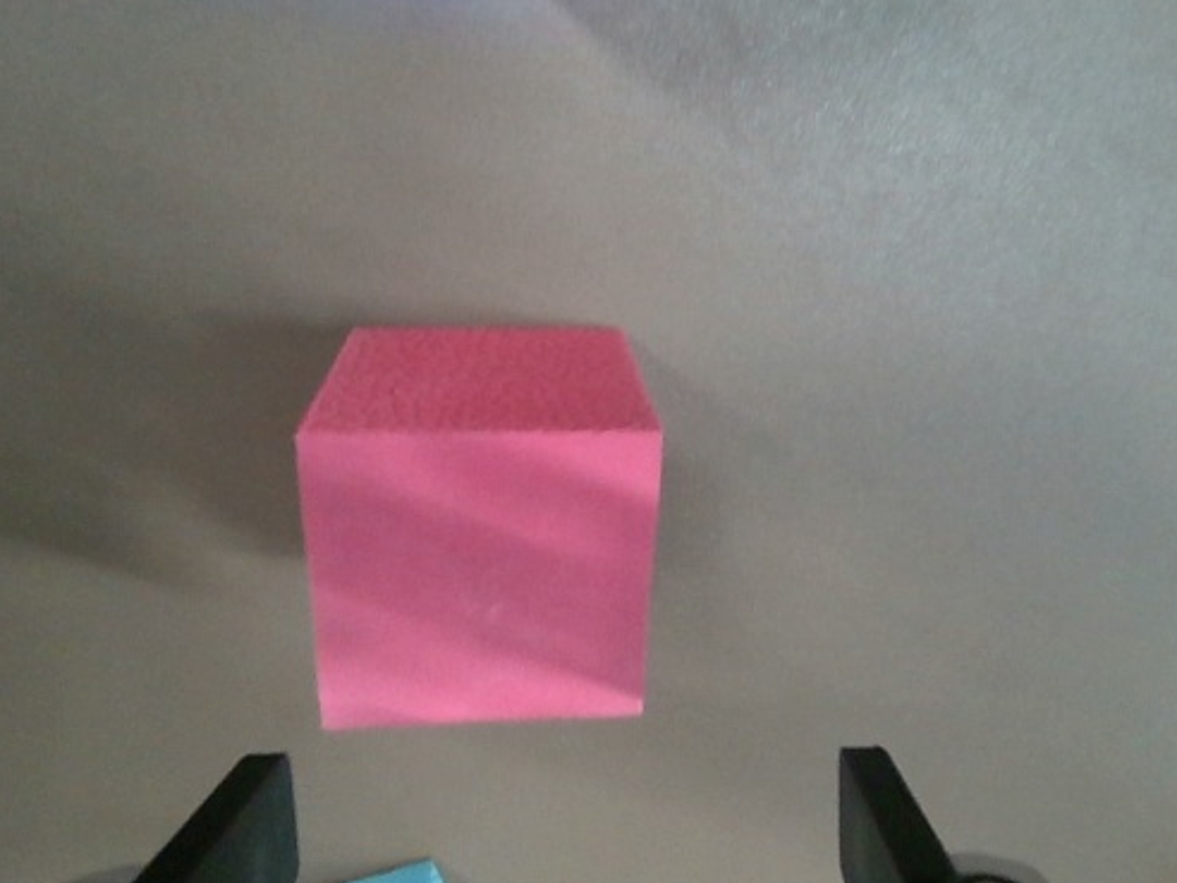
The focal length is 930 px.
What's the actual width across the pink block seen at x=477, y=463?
5.8 cm.
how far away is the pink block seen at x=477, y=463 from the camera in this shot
15.1 cm.
